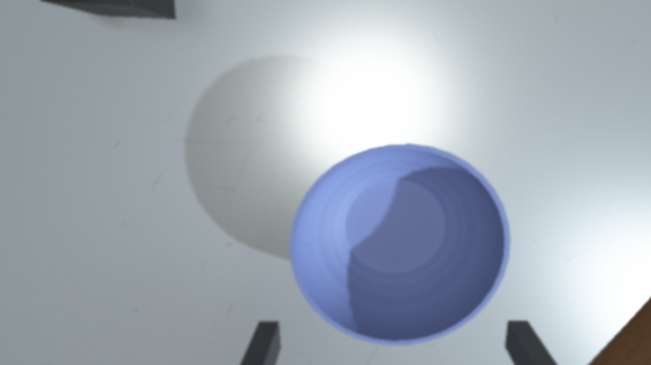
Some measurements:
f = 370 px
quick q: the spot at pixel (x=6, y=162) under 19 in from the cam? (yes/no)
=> yes
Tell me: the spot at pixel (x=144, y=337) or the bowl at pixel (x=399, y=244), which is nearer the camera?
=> The bowl at pixel (x=399, y=244), I think.
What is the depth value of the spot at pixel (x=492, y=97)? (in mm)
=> Around 202 mm.
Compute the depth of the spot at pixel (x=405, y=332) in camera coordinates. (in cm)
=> The depth is 21.1 cm.
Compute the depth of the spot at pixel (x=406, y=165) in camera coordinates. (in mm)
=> The camera is 205 mm from the spot at pixel (x=406, y=165).
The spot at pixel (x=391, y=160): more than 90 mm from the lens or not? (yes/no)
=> yes
